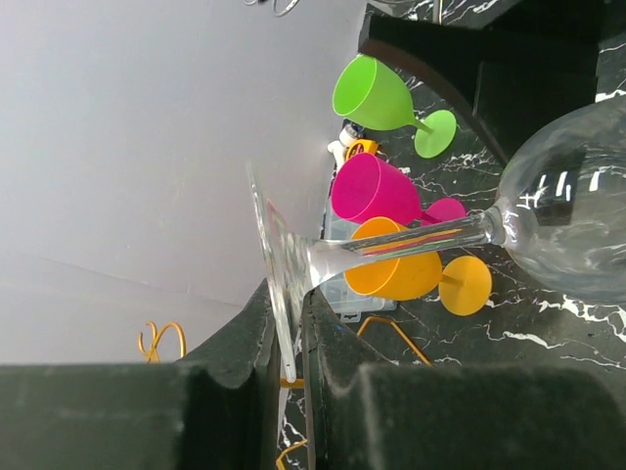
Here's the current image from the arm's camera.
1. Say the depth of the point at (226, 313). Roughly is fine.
28 in
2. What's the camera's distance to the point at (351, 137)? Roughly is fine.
30 in
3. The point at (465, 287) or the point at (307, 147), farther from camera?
The point at (307, 147)
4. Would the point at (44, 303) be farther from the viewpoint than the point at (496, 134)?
Yes
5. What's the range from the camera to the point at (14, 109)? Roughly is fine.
22 in
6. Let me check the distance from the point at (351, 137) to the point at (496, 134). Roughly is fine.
24 in
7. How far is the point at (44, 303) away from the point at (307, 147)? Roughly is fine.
20 in
